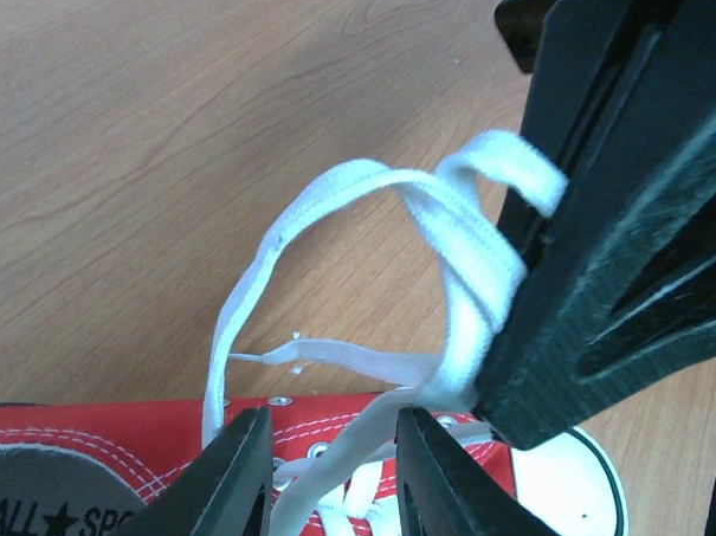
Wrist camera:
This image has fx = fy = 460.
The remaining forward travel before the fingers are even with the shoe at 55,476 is 0.030 metres.
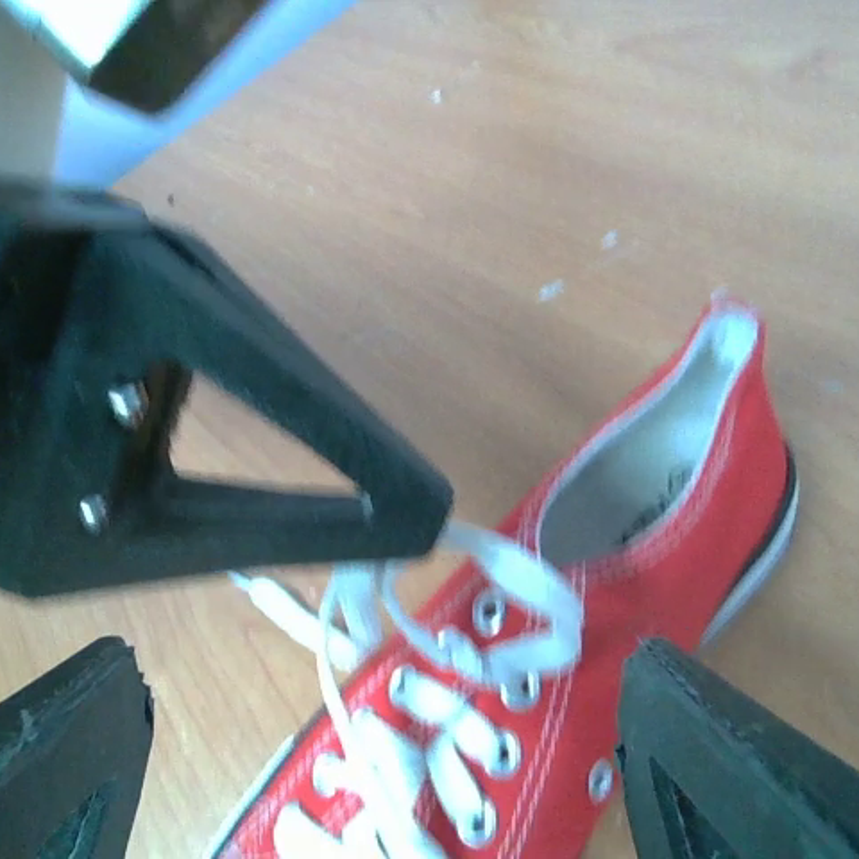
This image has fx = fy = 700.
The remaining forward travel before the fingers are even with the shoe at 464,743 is 0.048 metres.
